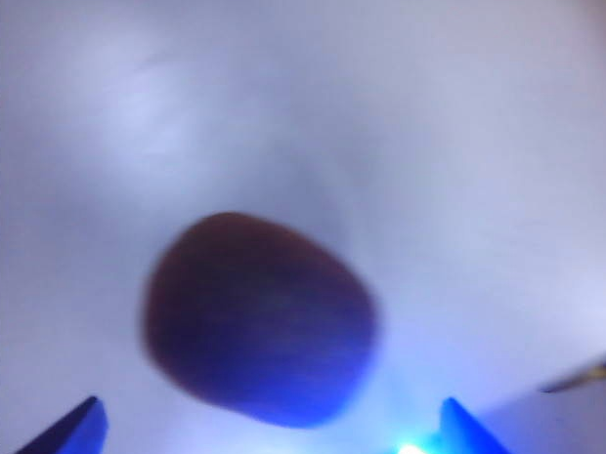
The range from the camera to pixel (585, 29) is 0.194 m.
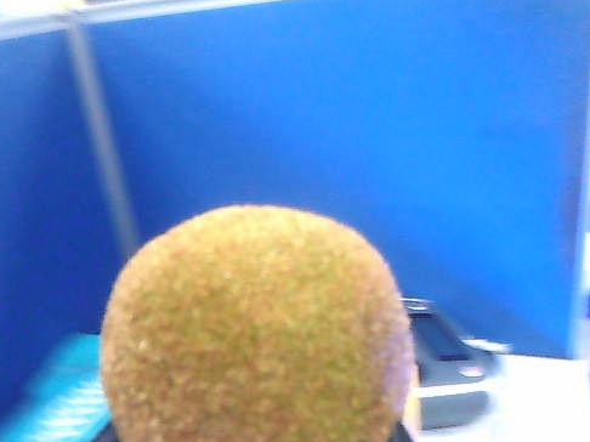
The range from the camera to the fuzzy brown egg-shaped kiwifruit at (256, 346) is 0.076 m.
